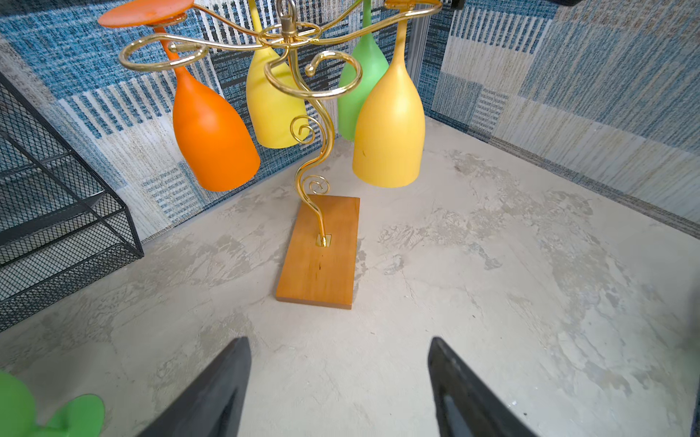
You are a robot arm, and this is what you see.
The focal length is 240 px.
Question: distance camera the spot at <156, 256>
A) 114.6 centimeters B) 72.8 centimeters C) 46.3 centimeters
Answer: C)

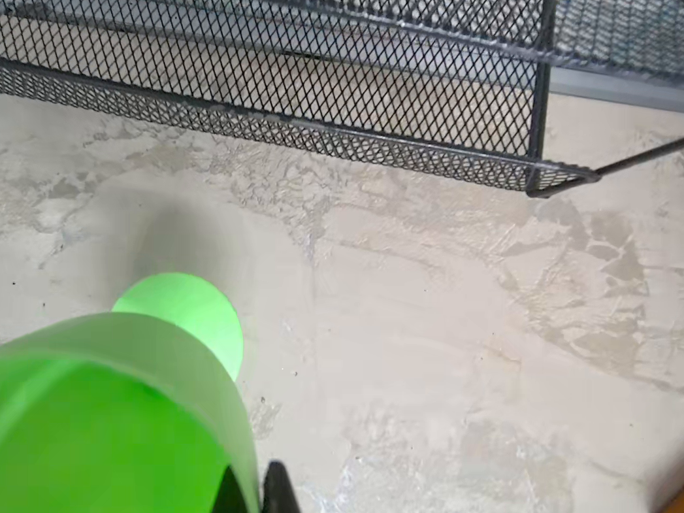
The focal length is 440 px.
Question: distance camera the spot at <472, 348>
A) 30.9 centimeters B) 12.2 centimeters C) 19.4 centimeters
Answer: A)

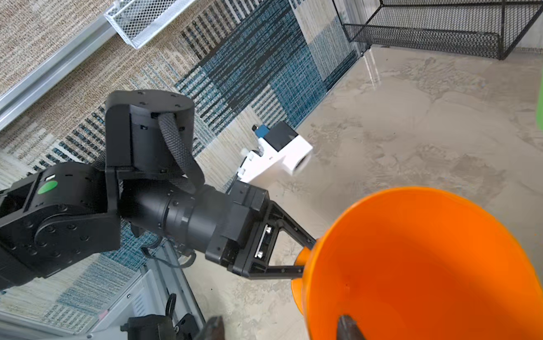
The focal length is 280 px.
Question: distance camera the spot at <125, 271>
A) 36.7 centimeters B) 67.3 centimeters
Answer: B)

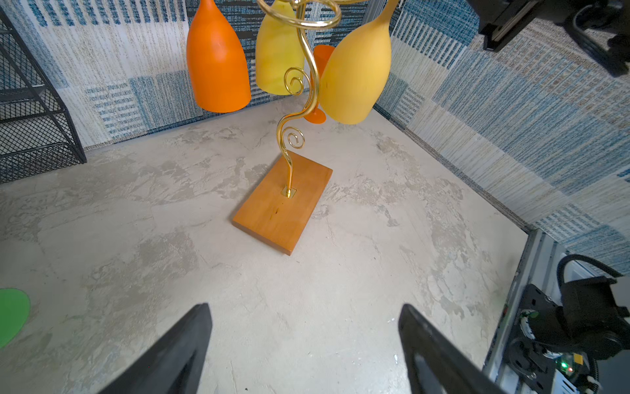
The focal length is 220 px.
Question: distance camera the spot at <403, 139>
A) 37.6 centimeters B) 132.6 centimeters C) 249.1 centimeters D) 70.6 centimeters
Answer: D)

